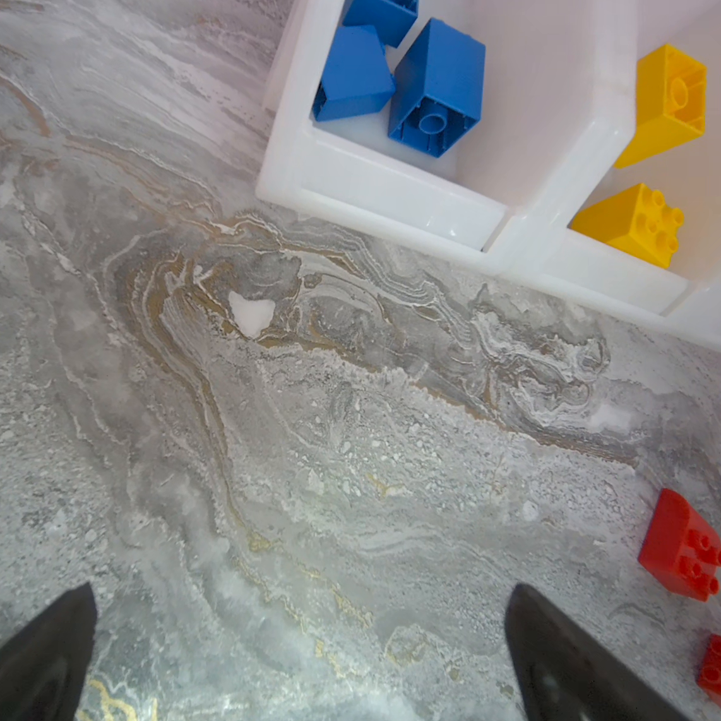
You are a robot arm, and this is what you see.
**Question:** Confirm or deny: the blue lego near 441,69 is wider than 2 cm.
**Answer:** Yes.

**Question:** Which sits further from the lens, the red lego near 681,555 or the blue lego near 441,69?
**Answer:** The red lego.

